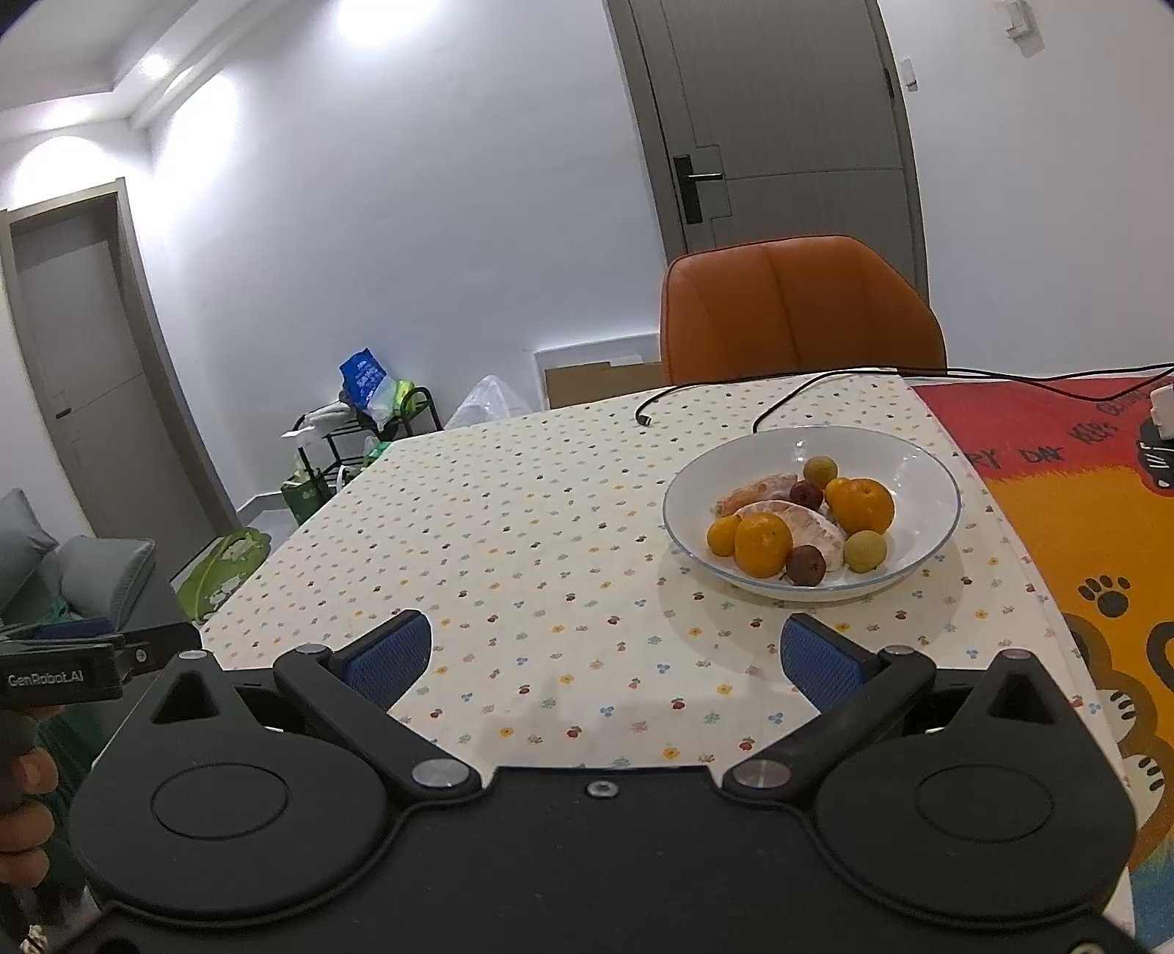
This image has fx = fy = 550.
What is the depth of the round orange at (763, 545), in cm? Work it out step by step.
Physical span ≈ 3.6 cm
Edge pixels: (734, 545), (792, 545)
Span in pixels = 792 − 734 = 58 px
Distance from the camera = focal length × physical span / span in pixels = 550 × 3.6 / 58 = 34.1 cm
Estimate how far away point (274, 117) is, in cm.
156.3
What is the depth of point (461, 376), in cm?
199.3
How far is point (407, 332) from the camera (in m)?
1.945
